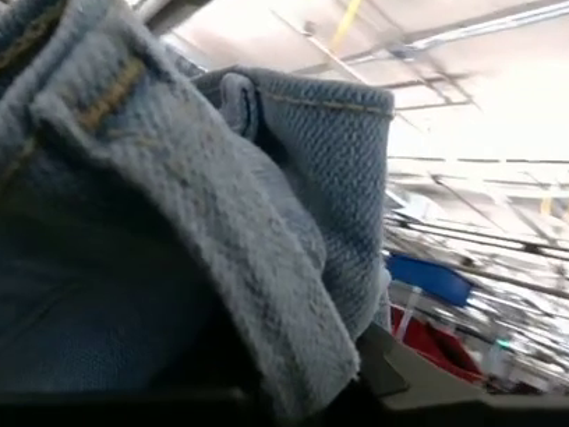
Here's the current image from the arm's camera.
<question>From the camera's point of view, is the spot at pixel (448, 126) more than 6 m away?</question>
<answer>No</answer>
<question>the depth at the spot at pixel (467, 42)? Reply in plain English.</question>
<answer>The depth is 2.54 m.</answer>
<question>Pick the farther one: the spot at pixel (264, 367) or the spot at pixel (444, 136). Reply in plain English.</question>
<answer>The spot at pixel (444, 136) is the more distant one.</answer>
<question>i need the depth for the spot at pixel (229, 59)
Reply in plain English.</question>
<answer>Estimated at 3.83 m.</answer>
